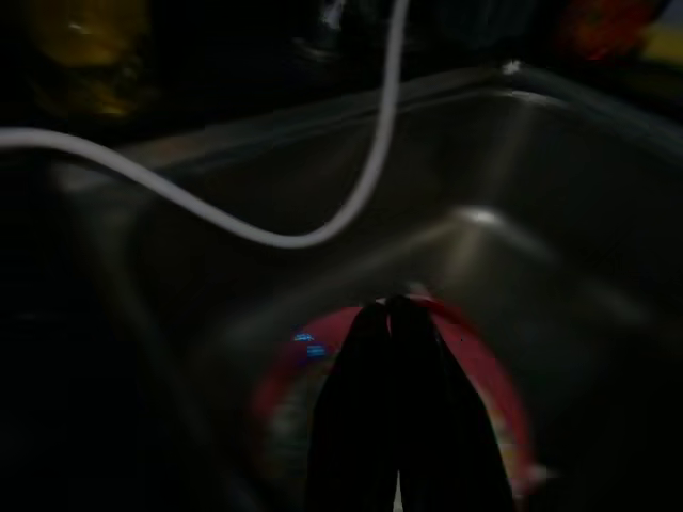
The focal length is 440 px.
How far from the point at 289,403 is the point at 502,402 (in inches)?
6.16

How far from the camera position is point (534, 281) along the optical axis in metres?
0.512

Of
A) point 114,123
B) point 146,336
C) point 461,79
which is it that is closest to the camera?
point 146,336

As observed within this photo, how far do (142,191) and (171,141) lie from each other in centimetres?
4.5

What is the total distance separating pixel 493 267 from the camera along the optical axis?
0.529 metres

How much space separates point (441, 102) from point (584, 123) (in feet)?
0.528

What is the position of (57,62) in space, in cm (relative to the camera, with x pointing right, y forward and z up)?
(-17.8, 26.6, 11.7)

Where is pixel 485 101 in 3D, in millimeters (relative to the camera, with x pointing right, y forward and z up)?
(151, 475, 165)

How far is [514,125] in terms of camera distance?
49.3 centimetres

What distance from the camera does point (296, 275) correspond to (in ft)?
1.390

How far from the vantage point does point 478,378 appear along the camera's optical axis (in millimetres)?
327

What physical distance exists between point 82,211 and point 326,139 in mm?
195

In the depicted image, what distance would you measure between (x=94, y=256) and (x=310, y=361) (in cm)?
17.1

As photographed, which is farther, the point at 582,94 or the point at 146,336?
the point at 582,94

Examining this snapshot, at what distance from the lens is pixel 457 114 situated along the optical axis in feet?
1.518

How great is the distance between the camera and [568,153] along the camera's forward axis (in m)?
0.481

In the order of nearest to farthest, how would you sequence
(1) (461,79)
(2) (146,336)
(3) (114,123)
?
1. (2) (146,336)
2. (3) (114,123)
3. (1) (461,79)

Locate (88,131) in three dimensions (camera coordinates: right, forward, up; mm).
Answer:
(-163, 272, 76)

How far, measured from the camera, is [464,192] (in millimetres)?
544

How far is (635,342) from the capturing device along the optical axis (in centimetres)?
45.7

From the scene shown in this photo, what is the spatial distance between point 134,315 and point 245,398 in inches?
6.92

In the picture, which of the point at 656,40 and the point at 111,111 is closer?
the point at 111,111

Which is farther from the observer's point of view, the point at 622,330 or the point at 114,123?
the point at 622,330
